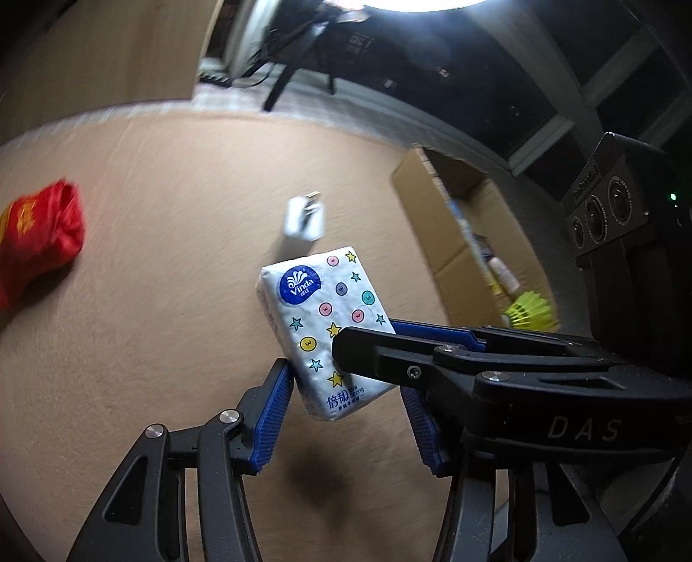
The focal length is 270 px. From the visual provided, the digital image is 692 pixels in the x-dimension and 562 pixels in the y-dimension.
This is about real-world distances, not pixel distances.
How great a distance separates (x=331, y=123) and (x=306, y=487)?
449 millimetres

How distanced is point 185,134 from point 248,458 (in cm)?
32.7

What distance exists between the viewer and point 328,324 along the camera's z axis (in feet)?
0.353

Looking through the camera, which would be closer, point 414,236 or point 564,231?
point 414,236

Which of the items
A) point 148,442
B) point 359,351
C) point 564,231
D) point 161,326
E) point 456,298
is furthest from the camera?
point 564,231

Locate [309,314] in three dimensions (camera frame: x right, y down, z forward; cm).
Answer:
(-1.4, 0.9, 10.5)

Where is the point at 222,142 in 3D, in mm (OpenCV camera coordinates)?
(-139, -170, 244)

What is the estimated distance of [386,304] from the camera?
0.785 ft

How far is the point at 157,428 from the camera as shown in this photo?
0.061 metres

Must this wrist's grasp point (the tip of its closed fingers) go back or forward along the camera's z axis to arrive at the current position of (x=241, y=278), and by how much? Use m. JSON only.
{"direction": "forward", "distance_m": 0.061}

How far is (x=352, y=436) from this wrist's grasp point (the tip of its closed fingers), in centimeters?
6.3

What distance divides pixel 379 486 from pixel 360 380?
99 mm

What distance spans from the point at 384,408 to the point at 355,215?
19.4cm

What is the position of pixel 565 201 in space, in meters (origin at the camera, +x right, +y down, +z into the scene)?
(1.218, -0.502, 1.022)

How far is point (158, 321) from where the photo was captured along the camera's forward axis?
14.9 centimetres

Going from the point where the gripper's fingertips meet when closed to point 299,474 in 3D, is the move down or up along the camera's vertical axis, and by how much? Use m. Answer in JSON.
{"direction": "down", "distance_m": 0.074}

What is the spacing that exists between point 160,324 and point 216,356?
0.046 meters

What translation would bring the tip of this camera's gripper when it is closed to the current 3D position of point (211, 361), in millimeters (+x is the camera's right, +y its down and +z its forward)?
(-88, 11, 26)

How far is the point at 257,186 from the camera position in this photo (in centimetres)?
23.6

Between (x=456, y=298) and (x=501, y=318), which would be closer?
(x=501, y=318)

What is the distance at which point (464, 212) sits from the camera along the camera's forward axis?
387mm

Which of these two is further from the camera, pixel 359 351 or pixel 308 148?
pixel 308 148

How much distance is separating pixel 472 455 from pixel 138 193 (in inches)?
11.39

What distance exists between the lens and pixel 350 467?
0.143m

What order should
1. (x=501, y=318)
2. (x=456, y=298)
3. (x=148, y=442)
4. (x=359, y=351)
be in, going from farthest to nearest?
(x=456, y=298), (x=501, y=318), (x=359, y=351), (x=148, y=442)

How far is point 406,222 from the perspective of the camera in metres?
0.309

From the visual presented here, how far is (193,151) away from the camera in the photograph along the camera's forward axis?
22.3cm
